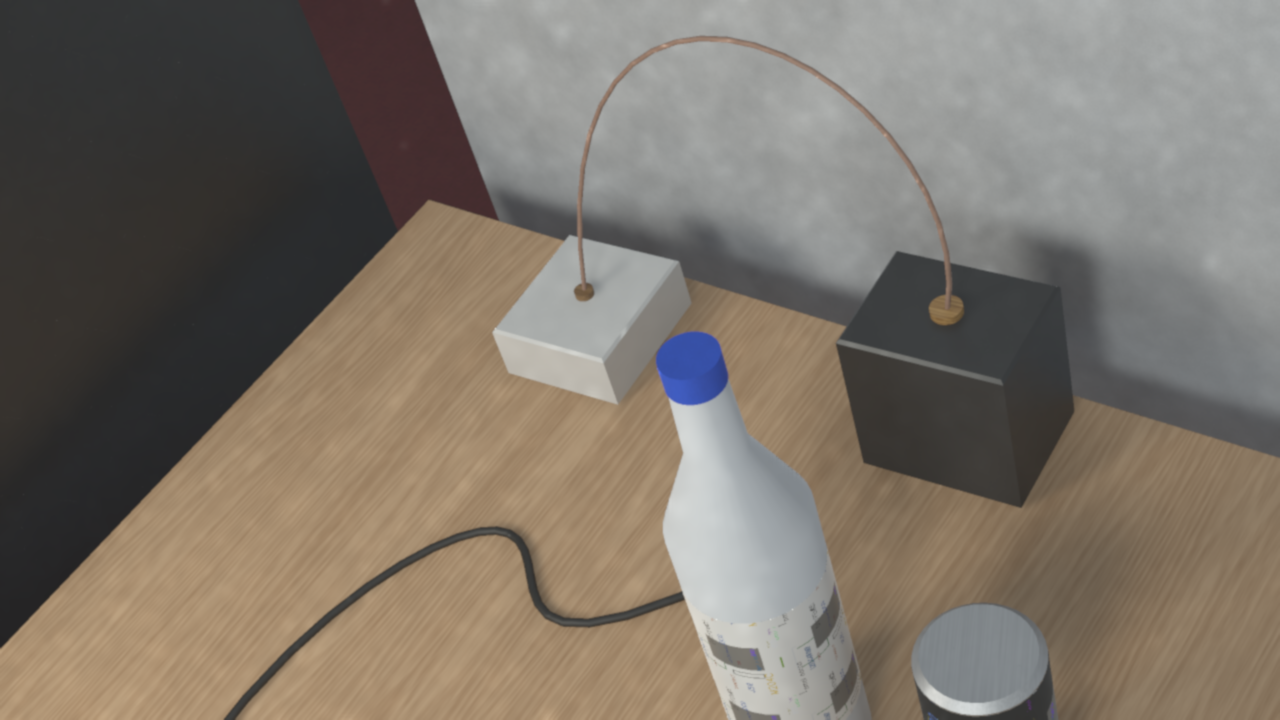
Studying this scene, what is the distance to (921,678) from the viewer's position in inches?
36.91

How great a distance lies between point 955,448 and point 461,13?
0.516m

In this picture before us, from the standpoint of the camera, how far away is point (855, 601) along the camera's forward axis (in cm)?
112.9

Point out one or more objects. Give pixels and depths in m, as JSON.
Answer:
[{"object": "bottle", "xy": [752, 556], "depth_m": 0.918}]

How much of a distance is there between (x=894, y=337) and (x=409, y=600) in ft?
1.137

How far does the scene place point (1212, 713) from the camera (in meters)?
1.024

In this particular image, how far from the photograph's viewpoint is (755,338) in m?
1.300

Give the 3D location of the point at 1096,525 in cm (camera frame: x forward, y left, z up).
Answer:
(112.7, -26.6, -9.6)

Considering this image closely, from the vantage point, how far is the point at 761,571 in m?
0.922

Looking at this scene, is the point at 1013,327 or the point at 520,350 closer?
the point at 1013,327

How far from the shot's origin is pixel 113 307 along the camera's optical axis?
53.32 inches

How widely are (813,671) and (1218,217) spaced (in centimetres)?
36.9

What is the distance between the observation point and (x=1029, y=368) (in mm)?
1101

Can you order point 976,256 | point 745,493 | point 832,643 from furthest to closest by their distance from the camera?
point 976,256 → point 832,643 → point 745,493

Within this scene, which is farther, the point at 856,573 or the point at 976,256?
the point at 976,256

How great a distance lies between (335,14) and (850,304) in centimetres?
192.1

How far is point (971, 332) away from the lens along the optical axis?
43.41 inches

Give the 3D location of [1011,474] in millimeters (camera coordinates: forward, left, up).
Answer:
(1127, -216, -67)
